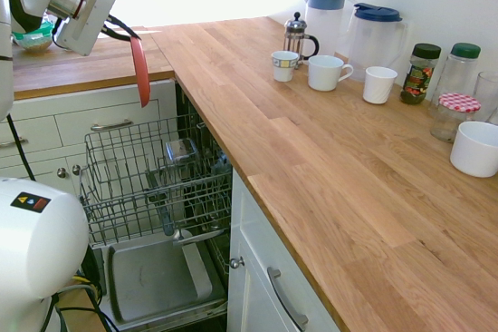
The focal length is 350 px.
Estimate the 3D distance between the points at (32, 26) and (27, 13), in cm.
3.1
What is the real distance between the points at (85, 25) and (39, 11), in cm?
15.8
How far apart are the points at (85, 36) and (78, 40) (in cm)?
2.0
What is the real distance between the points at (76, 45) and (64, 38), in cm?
3.1
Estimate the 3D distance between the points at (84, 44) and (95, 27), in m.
0.05
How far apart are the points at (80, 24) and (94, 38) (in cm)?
4.6
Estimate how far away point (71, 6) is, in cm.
80.7
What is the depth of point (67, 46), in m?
0.87
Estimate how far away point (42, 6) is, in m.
0.71
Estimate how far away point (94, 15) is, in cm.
85.5
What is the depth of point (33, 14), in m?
0.69
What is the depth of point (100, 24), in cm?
87.0
